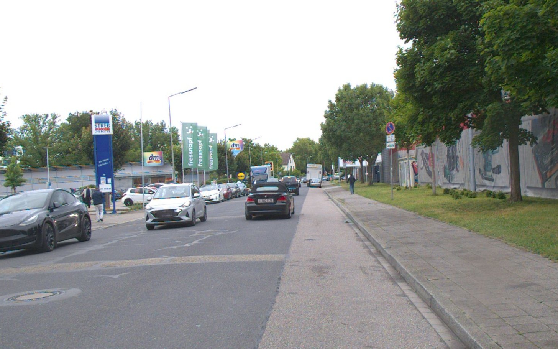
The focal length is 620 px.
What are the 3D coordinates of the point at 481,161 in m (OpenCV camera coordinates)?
(10.44, -0.65, 31.52)

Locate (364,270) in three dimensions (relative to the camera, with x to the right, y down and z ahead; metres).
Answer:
(1.43, 1.53, 10.27)

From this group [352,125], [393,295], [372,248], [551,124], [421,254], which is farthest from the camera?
[352,125]

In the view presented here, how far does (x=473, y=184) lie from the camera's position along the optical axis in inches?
1187

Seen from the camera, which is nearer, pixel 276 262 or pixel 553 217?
pixel 276 262

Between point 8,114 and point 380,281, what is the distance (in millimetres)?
22959

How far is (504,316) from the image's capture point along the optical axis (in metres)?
6.05

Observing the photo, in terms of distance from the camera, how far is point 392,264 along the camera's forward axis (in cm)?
1105

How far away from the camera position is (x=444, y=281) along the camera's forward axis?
8127 millimetres

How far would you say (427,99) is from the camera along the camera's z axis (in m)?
20.6

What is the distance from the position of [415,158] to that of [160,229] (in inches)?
1333

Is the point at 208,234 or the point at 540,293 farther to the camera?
the point at 208,234

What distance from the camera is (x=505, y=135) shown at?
733 inches

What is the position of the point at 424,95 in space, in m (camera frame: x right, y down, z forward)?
(4.94, -2.57, 20.82)

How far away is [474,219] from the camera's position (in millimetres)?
16007

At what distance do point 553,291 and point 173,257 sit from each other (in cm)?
783

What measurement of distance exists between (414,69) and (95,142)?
25492 millimetres

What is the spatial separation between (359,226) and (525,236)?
813 centimetres

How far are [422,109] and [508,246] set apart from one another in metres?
10.1

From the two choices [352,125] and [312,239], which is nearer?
[312,239]

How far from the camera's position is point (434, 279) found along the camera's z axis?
8377mm

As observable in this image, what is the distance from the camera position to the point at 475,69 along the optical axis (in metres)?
18.1

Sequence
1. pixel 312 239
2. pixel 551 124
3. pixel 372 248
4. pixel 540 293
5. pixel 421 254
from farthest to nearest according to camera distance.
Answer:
1. pixel 551 124
2. pixel 312 239
3. pixel 372 248
4. pixel 421 254
5. pixel 540 293
